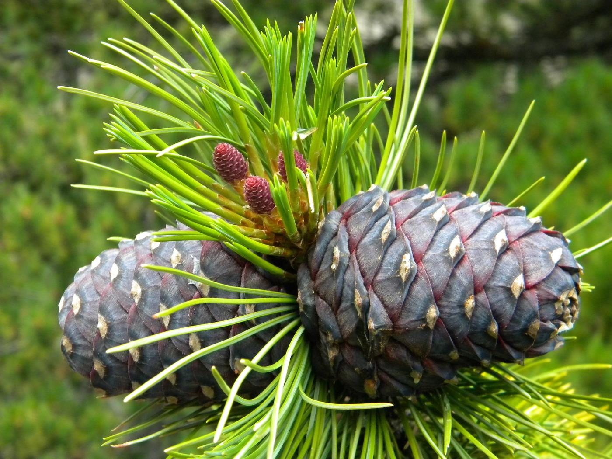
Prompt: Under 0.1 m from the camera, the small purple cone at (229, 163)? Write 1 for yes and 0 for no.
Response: 0

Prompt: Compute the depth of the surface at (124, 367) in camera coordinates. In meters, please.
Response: 0.216 m, roughly.

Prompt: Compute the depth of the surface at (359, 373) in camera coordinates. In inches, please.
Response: Somewhere near 8.0 in.

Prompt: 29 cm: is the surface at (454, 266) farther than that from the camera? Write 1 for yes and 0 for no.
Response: 0

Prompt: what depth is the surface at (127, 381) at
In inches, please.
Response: It's roughly 8.6 in from the lens.

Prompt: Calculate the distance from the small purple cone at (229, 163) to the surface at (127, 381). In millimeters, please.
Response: Looks like 68 mm.

